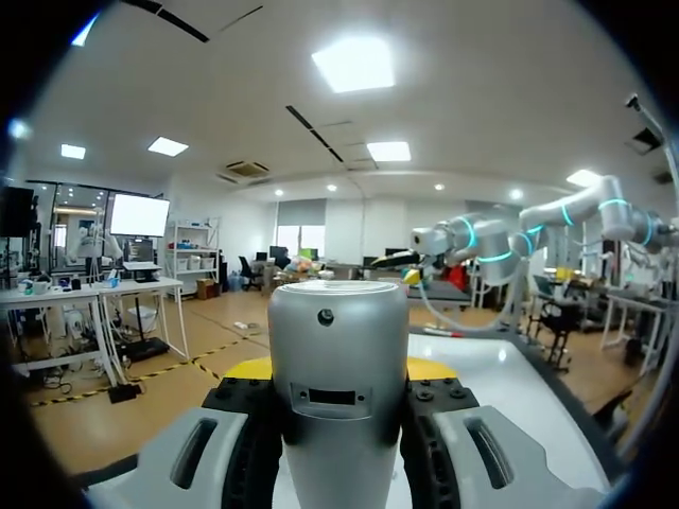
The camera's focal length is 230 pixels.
Estimate the camera's range to the surface at (318,141). Report lengths in cm. Return JSON.
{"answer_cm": 289}
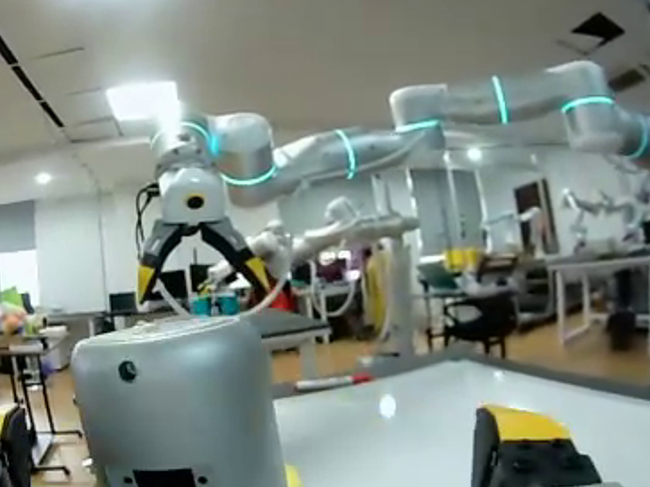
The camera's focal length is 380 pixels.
Estimate the camera's range to the surface at (124,247). Report lengths in cm. Return JSON.
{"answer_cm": 454}
